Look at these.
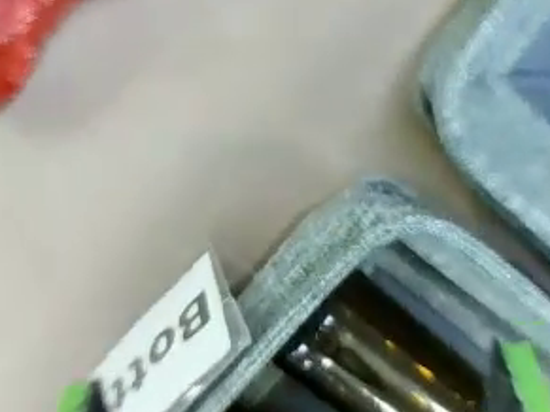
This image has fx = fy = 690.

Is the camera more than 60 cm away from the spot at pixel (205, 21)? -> Nope.
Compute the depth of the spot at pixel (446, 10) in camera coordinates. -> About 30.3 cm.
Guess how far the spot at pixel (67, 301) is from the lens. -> About 32.9 cm.
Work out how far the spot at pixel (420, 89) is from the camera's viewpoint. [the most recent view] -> About 30.8 cm.
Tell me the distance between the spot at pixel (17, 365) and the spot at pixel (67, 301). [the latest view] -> About 4.8 cm.
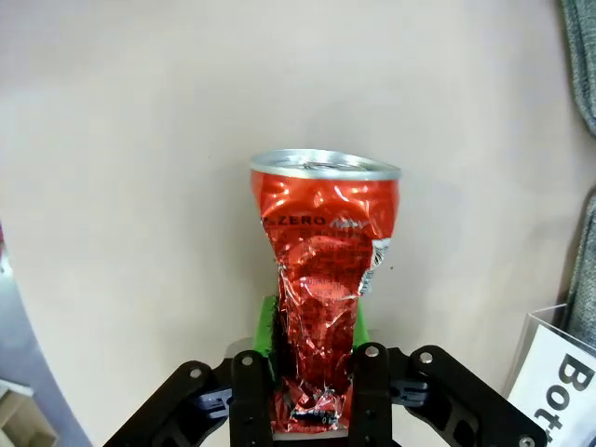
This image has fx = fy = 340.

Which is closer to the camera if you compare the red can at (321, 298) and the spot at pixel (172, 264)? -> The red can at (321, 298).
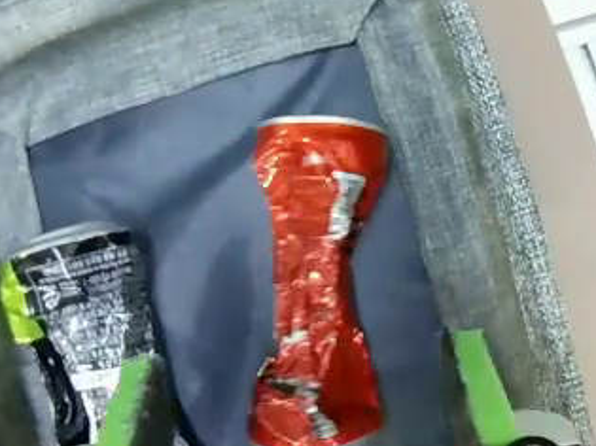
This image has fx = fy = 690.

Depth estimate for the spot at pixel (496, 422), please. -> About 11.8 cm.
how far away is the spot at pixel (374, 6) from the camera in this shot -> About 27.7 cm.
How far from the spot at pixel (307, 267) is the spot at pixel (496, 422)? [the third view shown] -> About 13.0 cm.
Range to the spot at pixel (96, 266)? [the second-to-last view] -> About 15.1 cm.
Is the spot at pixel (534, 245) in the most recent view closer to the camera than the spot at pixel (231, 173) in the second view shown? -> Nope.
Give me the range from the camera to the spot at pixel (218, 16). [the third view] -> About 27.6 cm.
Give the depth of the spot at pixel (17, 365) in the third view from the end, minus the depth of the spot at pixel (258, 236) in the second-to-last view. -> 18.8 cm.
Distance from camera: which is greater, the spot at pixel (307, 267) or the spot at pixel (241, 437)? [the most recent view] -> The spot at pixel (241, 437).
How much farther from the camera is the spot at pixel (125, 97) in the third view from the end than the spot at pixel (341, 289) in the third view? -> 7.0 cm.
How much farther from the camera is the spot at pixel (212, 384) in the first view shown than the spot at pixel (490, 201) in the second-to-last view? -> 11.1 cm.
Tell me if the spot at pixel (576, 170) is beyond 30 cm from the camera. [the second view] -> Nope.
